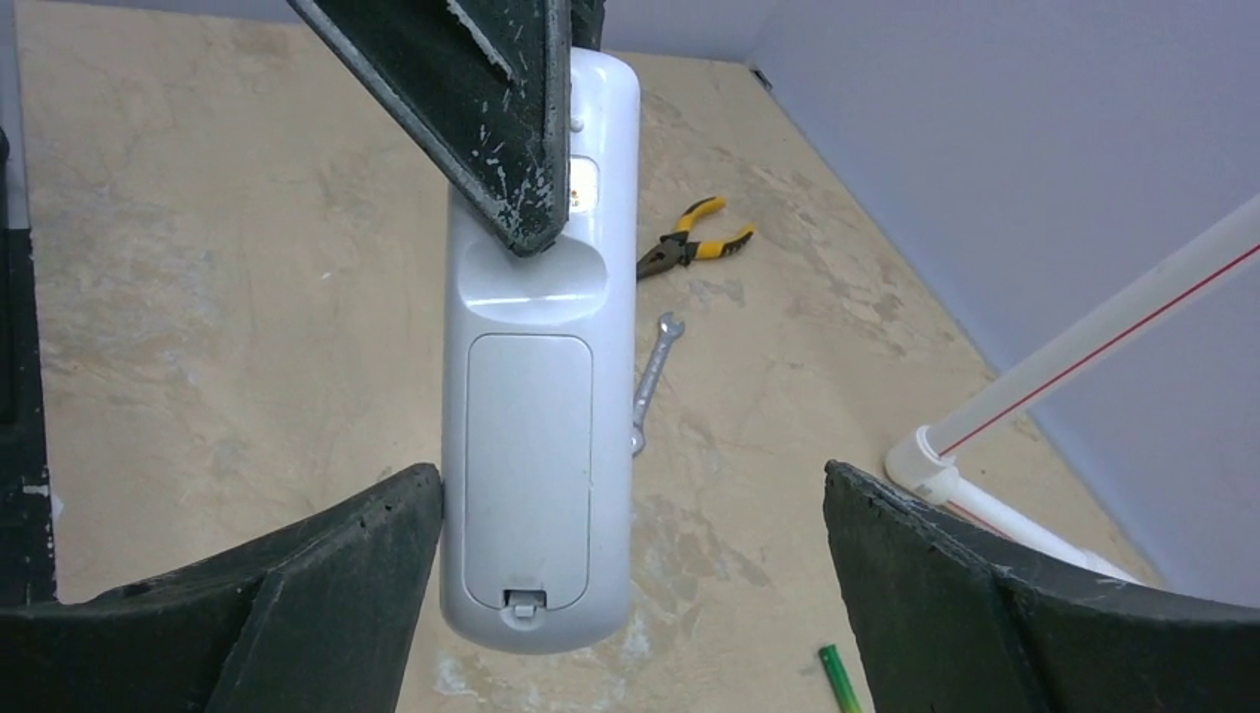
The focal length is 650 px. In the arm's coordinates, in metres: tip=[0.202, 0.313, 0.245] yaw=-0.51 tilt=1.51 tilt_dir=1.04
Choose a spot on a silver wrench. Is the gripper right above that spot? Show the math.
Silver wrench: pixel (670, 327)
Going straight down, the gripper lands at: (633, 479)
Offset right in the image: about 0.102 m
Offset up in the image: about 0.266 m
Image right, in the arm's axes = (cos(yaw), sin(yaw)) = (cos(-0.51), sin(-0.51)) = (0.873, -0.488)
Image up, in the arm's axes = (-sin(yaw), cos(yaw)) = (0.488, 0.873)
Move = offset right * image right + offset up * image up = 0.102 * (0.873, -0.488) + 0.266 * (0.488, 0.873) = (0.219, 0.182) m
Goal = tip + move = (0.202, 0.313) + (0.219, 0.182) = (0.421, 0.495) m
Length of the move = sqrt(0.219^2 + 0.182^2) = 0.285 m
Lined up (within 0.02 m)? 0.285 >= 0.02, so no
